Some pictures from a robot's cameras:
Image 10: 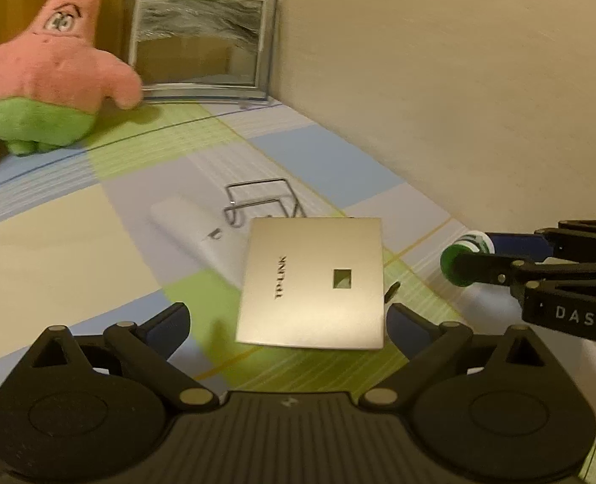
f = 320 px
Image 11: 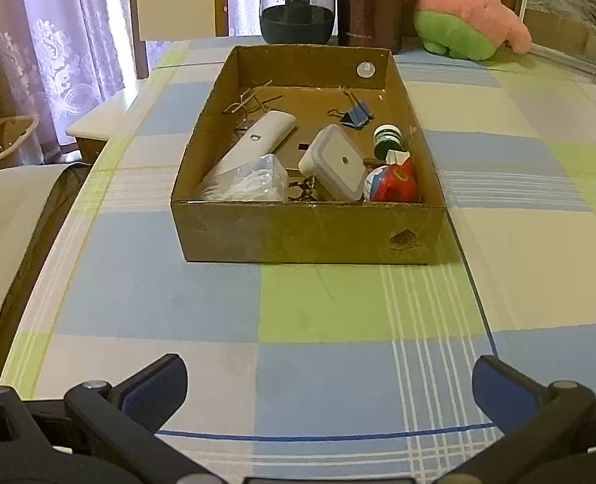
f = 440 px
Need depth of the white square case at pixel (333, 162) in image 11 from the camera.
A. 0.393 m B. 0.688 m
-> A
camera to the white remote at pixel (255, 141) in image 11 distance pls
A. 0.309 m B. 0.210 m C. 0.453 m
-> C
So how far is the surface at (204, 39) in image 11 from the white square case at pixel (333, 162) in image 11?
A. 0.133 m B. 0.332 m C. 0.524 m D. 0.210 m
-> C
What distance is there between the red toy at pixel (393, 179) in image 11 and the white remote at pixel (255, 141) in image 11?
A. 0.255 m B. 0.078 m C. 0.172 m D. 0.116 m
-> C
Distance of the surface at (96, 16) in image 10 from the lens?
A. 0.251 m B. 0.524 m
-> A
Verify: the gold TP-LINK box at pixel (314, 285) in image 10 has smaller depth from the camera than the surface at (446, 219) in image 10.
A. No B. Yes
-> B
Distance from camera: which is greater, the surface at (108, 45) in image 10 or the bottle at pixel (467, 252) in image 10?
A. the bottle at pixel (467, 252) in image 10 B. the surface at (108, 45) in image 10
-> B
